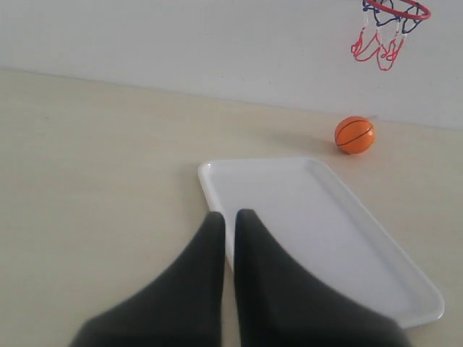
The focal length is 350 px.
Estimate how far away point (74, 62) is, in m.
0.632
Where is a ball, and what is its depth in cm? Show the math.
Location: (354, 134)
Edges: (355, 116), (355, 153)
Apparent size = 153 − 116 = 37 px
Actual size ≈ 5.7 cm
Distance = focal length × actual size / apparent size = 350 × 5.7 / 37 = 53.9 cm
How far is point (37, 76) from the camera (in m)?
0.639
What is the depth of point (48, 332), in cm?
26.6
